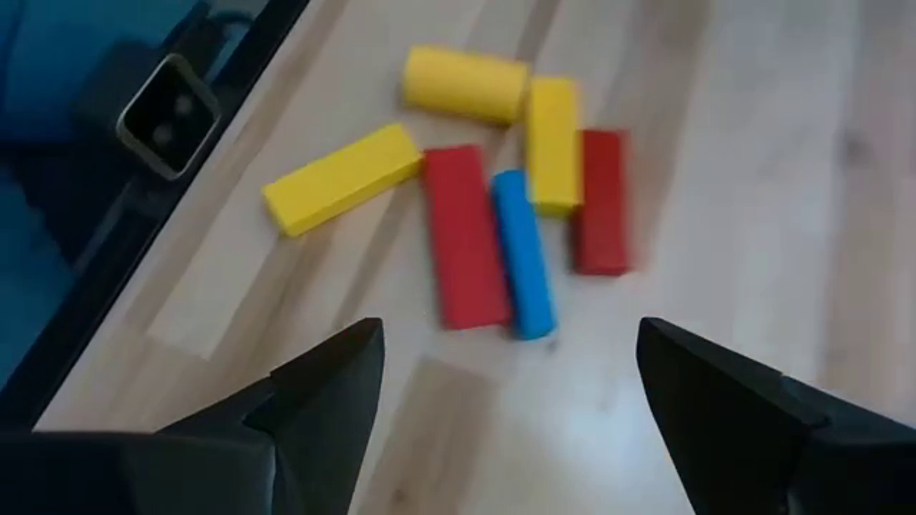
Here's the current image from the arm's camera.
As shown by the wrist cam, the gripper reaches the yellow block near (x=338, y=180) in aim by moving up.
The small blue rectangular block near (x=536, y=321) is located 90 mm from the end effector's fingertips.
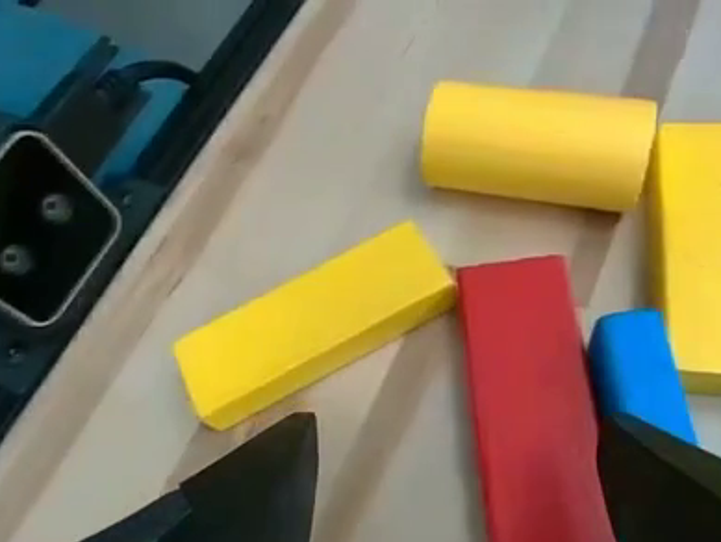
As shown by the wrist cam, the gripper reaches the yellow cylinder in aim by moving up.
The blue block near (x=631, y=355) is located 51 mm from the end effector's fingertips.
